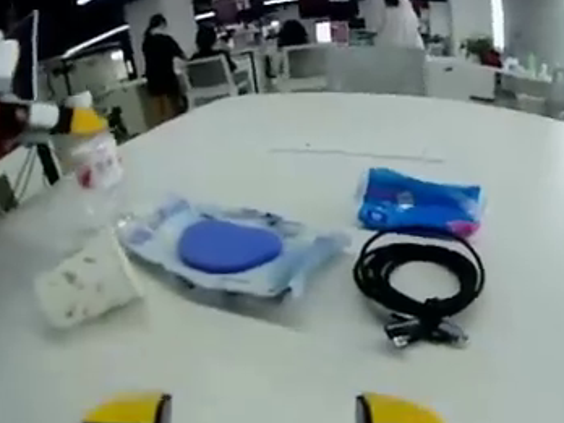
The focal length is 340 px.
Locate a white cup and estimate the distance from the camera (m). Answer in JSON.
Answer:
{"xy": [86, 282], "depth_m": 0.226}

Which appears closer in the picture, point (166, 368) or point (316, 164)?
point (166, 368)

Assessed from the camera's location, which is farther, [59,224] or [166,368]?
[59,224]

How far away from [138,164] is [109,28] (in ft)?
19.907

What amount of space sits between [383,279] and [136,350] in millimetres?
195

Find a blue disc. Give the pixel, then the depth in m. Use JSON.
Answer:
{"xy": [234, 248], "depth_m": 0.307}

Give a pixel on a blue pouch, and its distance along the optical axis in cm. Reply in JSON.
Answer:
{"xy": [420, 201], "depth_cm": 34.9}

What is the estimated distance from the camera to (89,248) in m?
0.239

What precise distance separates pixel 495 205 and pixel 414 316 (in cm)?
24.5

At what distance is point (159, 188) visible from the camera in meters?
0.492

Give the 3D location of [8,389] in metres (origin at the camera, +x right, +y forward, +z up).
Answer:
(-0.219, 0.178, -0.138)

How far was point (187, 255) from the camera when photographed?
0.305m

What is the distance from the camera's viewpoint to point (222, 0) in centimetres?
320.4

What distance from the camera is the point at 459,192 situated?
1.099 feet

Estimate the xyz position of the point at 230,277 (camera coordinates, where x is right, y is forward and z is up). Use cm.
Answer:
(-4.2, 27.5, -5.5)

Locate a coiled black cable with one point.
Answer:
[420, 282]

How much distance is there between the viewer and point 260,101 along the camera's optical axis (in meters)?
1.053

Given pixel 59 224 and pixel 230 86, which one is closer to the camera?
pixel 59 224

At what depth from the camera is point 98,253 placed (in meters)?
0.236

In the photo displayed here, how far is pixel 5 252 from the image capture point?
0.380 m

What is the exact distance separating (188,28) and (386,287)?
638.7 centimetres
